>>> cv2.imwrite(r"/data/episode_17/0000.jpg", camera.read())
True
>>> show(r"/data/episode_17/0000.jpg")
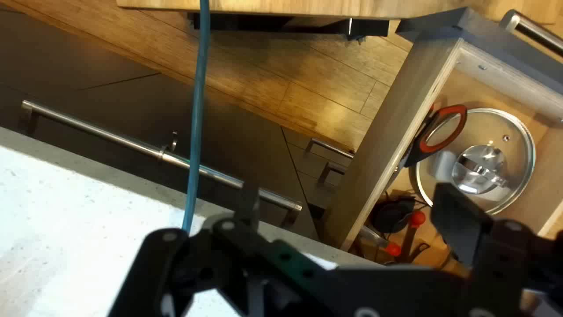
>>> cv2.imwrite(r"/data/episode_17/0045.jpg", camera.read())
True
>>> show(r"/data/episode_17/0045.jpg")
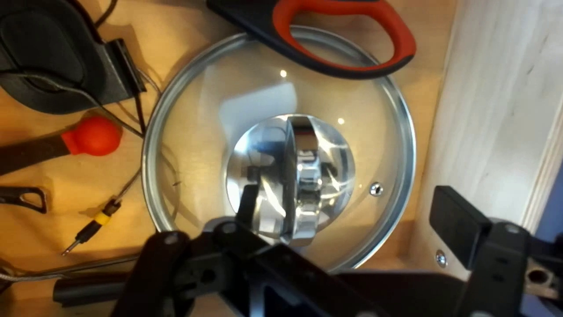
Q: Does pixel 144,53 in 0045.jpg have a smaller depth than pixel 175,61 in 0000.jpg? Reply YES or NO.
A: YES
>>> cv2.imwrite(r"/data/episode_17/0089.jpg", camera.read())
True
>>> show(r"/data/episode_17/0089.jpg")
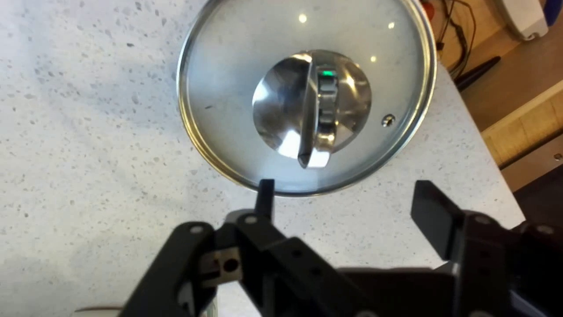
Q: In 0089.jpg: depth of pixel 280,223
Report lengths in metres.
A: about 0.303 metres
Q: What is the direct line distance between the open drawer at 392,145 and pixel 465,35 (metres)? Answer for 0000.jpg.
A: about 0.142 metres
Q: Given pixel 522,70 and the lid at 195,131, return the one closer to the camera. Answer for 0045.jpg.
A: pixel 522,70
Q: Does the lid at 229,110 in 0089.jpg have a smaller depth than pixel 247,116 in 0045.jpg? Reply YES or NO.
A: NO
